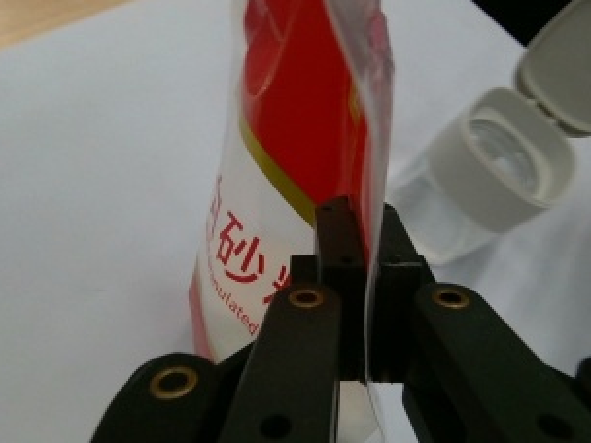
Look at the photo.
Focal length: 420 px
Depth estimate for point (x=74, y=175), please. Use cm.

The range from the camera to point (x=74, y=175) is 25.3 centimetres.

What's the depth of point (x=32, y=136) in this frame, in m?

Point (x=32, y=136) appears at a camera distance of 0.255 metres.

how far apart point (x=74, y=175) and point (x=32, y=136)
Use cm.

A string stretched from point (x=74, y=175) to point (x=32, y=136) would measure 3.5 centimetres.

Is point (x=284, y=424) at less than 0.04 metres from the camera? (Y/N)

N

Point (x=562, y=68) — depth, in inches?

Point (x=562, y=68) has a depth from the camera of 9.9 inches.

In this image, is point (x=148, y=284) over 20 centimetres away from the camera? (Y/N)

Y

